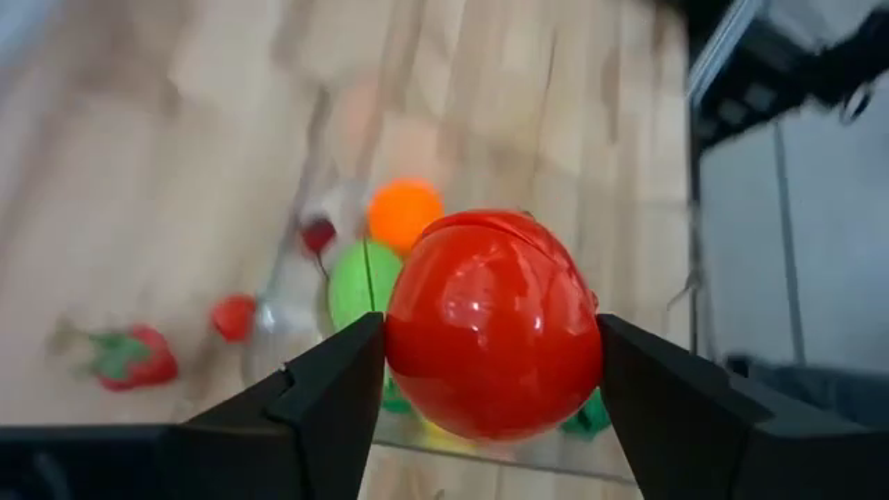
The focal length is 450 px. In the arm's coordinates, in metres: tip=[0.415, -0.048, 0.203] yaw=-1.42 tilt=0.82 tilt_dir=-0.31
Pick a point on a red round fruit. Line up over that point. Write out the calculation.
Red round fruit: at (495, 327)
Going straight down, the gripper lands at: (489, 333)
Offset right in the picture ≈ -0.006 m
Offset up in the picture ≈ -0.002 m
Picture right, in the arm's axes = (cos(yaw), sin(yaw)) = (cos(-1.42), sin(-1.42)) = (0.150, -0.989)
Picture up, in the arm's axes = (-sin(yaw), cos(yaw)) = (0.989, 0.150)
Move = offset right × picture right + offset up × picture up = -0.006 × (0.150, -0.989) + (-0.002) × (0.989, 0.150) = (-0.003, 0.006) m
Goal = tip + move = (0.415, -0.048) + (-0.003, 0.006) = (0.412, -0.042) m
Length of the move = √((-0.003)² + 0.006²) = 0.007 m
Lined up already (within 0.02 m)? 0.007 < 0.02, so yes
